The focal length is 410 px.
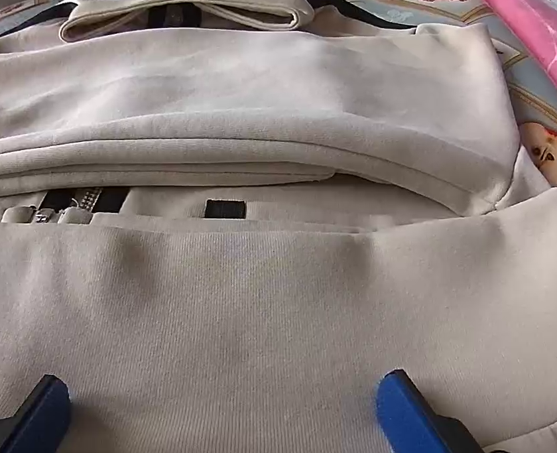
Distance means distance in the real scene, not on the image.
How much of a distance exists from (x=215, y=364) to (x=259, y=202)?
0.074 m

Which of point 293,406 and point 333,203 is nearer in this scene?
point 293,406

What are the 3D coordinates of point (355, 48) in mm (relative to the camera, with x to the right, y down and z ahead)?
(56, -125, 264)

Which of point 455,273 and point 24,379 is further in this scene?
point 455,273

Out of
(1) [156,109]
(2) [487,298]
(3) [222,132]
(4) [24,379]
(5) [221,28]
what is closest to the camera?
(4) [24,379]

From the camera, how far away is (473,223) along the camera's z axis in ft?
0.499

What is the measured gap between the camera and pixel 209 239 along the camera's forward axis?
14.5 cm

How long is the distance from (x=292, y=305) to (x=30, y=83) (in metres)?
0.248

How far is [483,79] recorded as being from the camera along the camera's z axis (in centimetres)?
23.9

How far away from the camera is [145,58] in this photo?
253 mm

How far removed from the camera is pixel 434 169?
16.4cm

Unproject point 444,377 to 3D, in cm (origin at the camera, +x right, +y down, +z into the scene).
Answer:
(5.5, 4.6, 11.7)

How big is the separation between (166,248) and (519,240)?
14.0 cm

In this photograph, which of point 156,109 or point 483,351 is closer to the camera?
point 483,351

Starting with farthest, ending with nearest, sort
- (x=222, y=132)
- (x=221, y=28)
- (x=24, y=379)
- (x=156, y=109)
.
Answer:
(x=221, y=28) → (x=156, y=109) → (x=222, y=132) → (x=24, y=379)

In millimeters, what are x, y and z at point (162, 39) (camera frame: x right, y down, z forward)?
(-78, -136, 263)

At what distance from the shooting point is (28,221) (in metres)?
0.154

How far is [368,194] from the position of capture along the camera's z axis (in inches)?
6.94

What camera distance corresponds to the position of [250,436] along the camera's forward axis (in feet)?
0.330

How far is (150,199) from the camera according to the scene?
172mm

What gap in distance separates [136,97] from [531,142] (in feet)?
0.787

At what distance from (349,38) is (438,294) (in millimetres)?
216

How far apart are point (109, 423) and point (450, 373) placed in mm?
106
